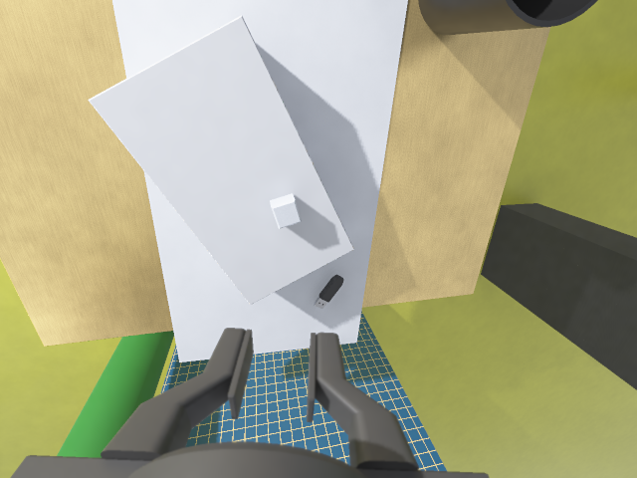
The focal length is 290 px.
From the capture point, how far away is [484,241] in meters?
0.357

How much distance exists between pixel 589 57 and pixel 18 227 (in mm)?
1752

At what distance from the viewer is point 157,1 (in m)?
0.203

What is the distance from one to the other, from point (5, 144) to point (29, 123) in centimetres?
2.5

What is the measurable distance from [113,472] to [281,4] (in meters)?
0.278

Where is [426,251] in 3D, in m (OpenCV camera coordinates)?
(0.128, 0.015, 0.344)

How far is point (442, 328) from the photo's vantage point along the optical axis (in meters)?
1.625

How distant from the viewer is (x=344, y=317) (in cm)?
35.9

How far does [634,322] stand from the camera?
2.921 ft

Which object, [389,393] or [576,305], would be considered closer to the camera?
[389,393]

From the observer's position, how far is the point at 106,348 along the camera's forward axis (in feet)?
4.059

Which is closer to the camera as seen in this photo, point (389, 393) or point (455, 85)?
point (455, 85)

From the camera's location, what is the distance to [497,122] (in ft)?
0.968

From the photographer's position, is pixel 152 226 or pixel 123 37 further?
pixel 152 226

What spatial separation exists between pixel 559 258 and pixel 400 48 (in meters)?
1.224

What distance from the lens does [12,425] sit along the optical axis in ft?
4.273

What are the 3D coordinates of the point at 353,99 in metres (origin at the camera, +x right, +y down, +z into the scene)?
(0.031, -0.124, 0.256)
